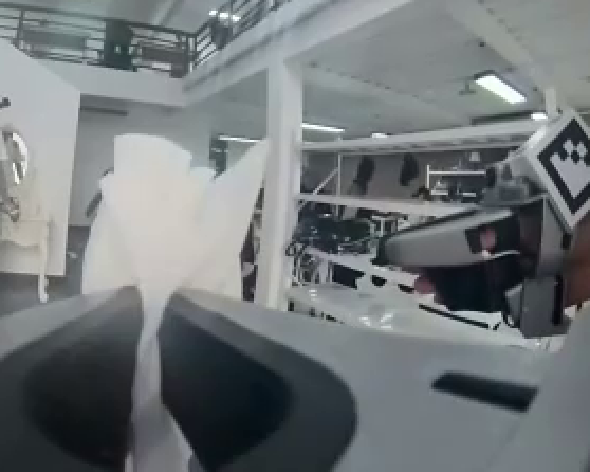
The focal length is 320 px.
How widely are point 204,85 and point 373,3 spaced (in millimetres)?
2774

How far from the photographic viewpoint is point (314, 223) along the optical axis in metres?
2.988

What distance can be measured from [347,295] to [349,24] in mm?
2204

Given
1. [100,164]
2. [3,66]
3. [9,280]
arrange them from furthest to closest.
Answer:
[100,164] → [9,280] → [3,66]

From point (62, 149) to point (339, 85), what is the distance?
339.4 cm

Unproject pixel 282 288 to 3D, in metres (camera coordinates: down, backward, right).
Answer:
(0.488, -3.176, -0.107)

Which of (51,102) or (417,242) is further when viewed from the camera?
(51,102)

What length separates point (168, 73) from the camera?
178.68 inches

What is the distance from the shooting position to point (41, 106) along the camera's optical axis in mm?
2195

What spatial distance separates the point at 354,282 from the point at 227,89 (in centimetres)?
264.4

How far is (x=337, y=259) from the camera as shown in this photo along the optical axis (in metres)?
2.656

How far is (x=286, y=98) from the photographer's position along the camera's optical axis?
2.821m

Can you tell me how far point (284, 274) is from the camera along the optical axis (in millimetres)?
3152

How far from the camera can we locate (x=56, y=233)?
2.606 meters

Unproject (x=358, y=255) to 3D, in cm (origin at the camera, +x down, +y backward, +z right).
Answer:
(15.0, -271.0, 48.6)

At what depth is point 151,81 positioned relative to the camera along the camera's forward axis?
4.094 meters

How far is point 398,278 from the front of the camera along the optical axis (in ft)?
7.386

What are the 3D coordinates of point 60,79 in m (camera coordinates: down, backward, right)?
(-1.479, -2.257, -2.211)

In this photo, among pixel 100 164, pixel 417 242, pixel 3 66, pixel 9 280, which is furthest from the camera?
pixel 100 164

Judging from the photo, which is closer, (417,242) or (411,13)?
(417,242)

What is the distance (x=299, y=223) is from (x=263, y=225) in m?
0.328

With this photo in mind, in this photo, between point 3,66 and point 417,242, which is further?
point 3,66

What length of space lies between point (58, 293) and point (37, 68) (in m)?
2.293
